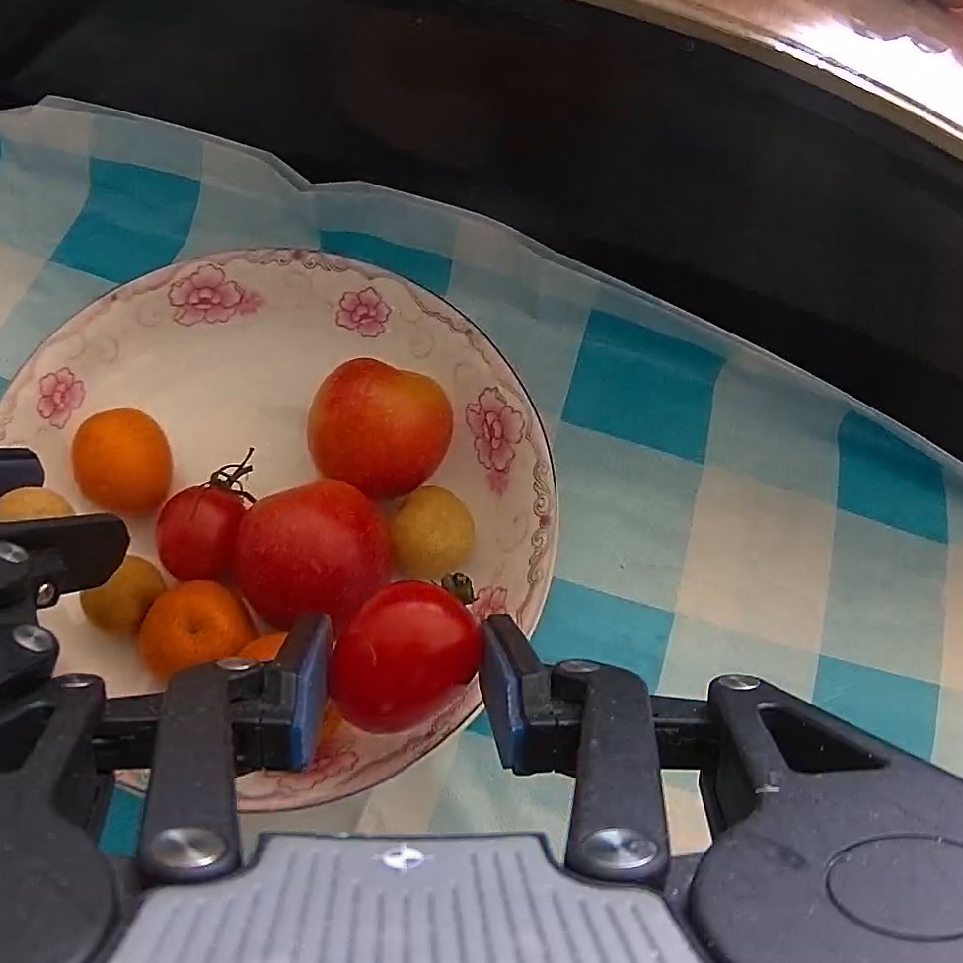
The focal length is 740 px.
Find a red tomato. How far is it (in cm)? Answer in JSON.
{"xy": [407, 653], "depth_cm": 13.4}
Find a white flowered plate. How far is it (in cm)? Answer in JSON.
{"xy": [222, 346], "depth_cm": 25.8}
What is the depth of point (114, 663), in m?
0.21
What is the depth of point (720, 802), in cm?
7.7
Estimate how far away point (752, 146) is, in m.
0.19
